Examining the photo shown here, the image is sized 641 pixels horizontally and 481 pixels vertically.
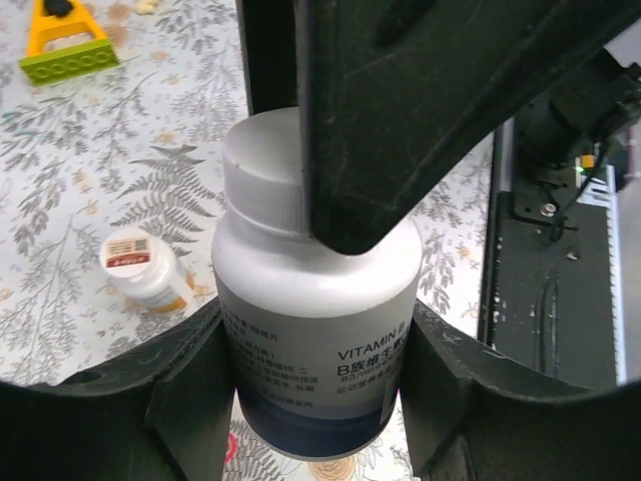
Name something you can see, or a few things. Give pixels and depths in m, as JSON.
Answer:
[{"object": "white vitamin bottle", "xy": [318, 301], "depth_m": 0.084}]

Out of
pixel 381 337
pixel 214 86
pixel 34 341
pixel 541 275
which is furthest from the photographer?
pixel 214 86

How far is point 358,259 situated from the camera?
0.282ft

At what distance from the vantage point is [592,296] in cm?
42.4

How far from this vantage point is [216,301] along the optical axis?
0.128 m

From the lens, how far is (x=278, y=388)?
102 millimetres

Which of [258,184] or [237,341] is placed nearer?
[258,184]

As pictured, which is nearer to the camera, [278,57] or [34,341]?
[278,57]

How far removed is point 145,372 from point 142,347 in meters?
0.018

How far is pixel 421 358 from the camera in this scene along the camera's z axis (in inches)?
4.13

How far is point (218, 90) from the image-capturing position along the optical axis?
0.498m

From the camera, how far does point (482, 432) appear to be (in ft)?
0.213

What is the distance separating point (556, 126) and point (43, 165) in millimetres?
528

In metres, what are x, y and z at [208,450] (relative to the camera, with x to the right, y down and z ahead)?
(-0.026, 0.050, 0.101)

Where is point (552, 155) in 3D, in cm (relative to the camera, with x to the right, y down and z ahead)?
(24.6, -9.0, 45.3)

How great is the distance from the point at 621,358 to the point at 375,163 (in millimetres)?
455

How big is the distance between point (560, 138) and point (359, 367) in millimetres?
430

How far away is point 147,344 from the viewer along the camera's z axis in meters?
0.095
